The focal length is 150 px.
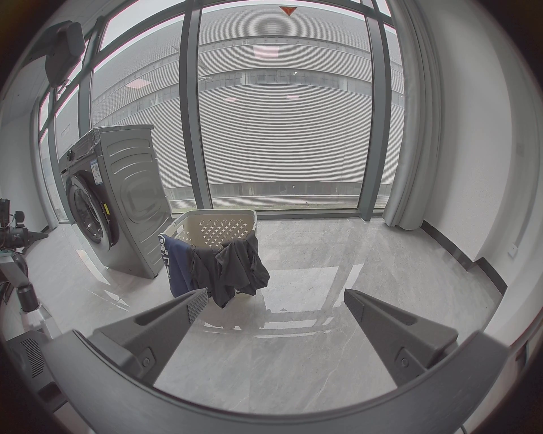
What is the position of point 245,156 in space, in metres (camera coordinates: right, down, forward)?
(-0.215, -0.486, 1.132)

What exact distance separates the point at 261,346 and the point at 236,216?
0.573 meters

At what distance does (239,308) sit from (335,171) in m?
1.235

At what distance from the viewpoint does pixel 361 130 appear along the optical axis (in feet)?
3.350

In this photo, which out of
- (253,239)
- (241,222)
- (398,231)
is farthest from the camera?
(398,231)

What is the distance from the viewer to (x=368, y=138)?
104.9cm

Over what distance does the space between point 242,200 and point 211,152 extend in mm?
496

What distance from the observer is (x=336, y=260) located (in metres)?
0.849

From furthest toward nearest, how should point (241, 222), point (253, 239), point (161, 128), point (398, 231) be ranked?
point (398, 231) → point (161, 128) → point (241, 222) → point (253, 239)

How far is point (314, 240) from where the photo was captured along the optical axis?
1035 mm

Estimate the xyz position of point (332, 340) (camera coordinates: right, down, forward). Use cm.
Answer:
(23.8, 48.8, 45.1)

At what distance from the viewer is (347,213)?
130.8cm

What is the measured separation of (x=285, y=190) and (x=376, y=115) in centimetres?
102.1

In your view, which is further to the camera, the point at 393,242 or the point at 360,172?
the point at 360,172

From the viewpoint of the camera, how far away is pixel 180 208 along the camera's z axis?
4.313 ft

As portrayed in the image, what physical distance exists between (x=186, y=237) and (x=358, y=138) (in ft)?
4.759

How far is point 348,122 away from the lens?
99.7 cm

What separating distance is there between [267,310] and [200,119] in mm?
1361

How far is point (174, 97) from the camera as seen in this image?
2.715ft

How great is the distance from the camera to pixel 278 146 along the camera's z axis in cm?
109.9

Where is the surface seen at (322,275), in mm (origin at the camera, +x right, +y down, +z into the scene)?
(276, 323, 754)

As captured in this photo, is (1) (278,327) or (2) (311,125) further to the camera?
(2) (311,125)
